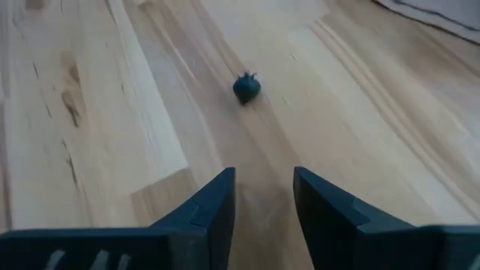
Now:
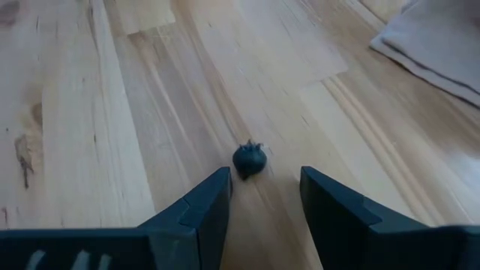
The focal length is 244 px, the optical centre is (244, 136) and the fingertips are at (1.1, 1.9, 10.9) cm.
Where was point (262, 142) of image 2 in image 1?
[255, 72]
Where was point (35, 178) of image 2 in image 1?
[82, 121]
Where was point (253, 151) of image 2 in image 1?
[248, 78]
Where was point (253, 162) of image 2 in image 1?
[248, 88]
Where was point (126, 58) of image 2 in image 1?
[139, 24]
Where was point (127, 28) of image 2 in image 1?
[136, 0]
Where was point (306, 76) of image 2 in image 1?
[293, 23]
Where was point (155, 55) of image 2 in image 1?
[162, 18]
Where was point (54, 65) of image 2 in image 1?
[80, 35]
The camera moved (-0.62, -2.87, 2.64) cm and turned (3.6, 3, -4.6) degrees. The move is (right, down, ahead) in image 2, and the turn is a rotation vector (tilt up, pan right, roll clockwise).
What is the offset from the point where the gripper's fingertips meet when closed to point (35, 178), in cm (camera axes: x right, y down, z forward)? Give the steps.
In image 1: (82, 121)
Lens distortion: small
Without the rotation = (82, 121) rotated by (-3.6, -3, 4.6) degrees = (65, 122)
Shift in y = 122 - 178 = -56 px
Pixels from centre = 122 - 136 = -14 px
Depth = (focal length * move down - pixels from centre * move ahead) / shift = (244 * (-2.87) - (-14) * 2.64) / (-56) = (-700.28 - (-36.96)) / (-56) = -663.32 / (-56) = 11.8 cm
Right of the camera ≈ -10.3 cm
Down from the camera ≈ 2.1 cm
From the fingertips = (right, down, depth) - fingertips = (-10.3, 2.1, 11.8) - (1.1, 1.9, 10.9) = (-11.4, 0.2, 0.9) cm
Would the fingertips close on that exact spot? no
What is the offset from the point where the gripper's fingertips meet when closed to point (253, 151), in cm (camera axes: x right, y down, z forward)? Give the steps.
In image 1: (248, 78)
Lens distortion: small
Without the rotation = (248, 78) rotated by (-3.6, -3, 4.6) degrees = (239, 94)
Shift in y = 94 - 151 = -57 px
Pixels from centre = 94 - 136 = -42 px
Depth = (focal length * move down - pixels from centre * move ahead) / shift = (244 * (-2.87) - (-42) * 2.64) / (-57) = (-700.28 - (-110.88)) / (-57) = -589.4 / (-57) = 10.3 cm
Right of the camera = (x - centre x) * depth / focal length = (253 - 244) * 10.3 / 244 = 0.4 cm
Down from the camera = (y - centre y) * depth / focal length = (151 - 136) * 10.3 / 244 = 0.6 cm
From the fingertips = (right, down, depth) - fingertips = (0.4, 0.6, 10.3) - (1.1, 1.9, 10.9) = (-0.7, -1.3, -0.6) cm
Would the fingertips close on that exact spot? maybe
